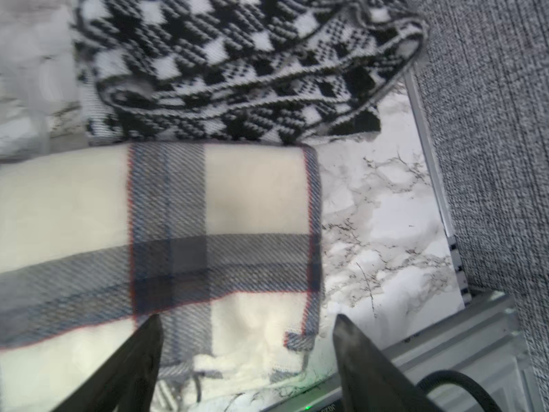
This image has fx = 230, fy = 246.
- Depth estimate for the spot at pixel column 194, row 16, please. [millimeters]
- 175mm
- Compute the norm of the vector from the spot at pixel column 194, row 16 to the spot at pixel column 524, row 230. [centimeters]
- 43.9cm
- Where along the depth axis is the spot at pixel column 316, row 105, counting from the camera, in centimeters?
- 21.5cm
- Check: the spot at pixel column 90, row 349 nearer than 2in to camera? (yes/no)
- no
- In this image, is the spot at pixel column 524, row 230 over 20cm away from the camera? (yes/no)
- yes
